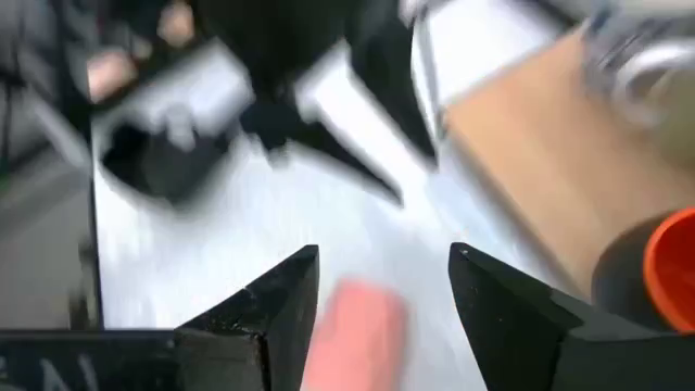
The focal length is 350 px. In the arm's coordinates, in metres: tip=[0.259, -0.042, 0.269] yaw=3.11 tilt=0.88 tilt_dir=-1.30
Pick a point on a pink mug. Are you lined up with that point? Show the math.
Pink mug: pixel (353, 319)
Going straight down, the gripper lands at: (457, 336)
Error right in the picture: about -0.102 m
Error up in the picture: about 0.018 m
Picture right, in the arm's axes = (cos(yaw), sin(yaw)) = (cos(3.11), sin(3.11)) = (-1.000, 0.032)
Picture up, in the arm's axes = (-sin(yaw), cos(yaw)) = (-0.032, -1.000)
Move = error right * picture right + error up * picture up = -0.102 * (-1.000, 0.032) + 0.018 * (-0.032, -1.000) = (0.101, -0.021) m
Goal = tip + move = (0.259, -0.042) + (0.101, -0.021) = (0.360, -0.063) m
Distance to move = sqrt(0.101^2 + (-0.021)^2) = 0.103 m
Lined up (within 0.02 m)? 0.103 >= 0.02, so no
